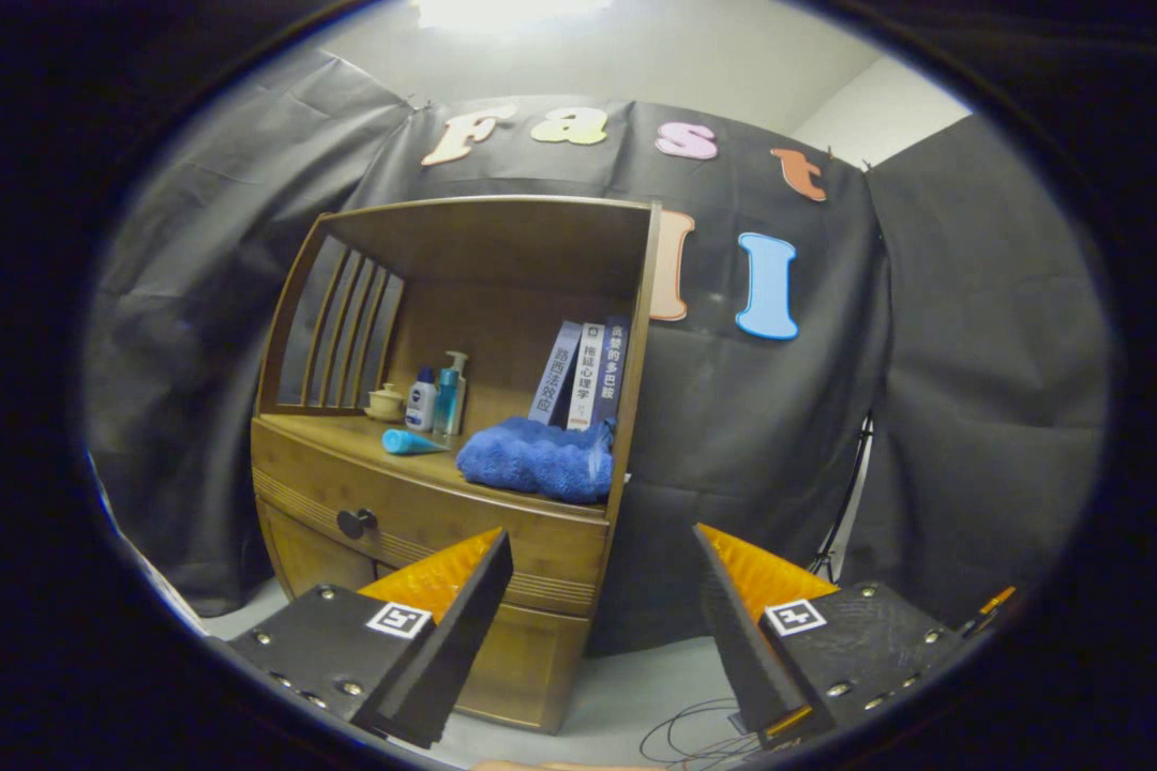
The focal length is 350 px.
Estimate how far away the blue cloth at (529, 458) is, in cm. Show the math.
Real size ≈ 17.4 cm
Edge pixels: (456, 456), (612, 462)
Apparent size = √((612 − 456)² + (462 − 456)²) = 156 px
Depth = focal length × real size ÷ apparent size = 350 × 17.4 ÷ 156 = 39.0 cm
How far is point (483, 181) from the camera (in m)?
0.74
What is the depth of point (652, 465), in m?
0.83
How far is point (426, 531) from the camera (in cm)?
34.1
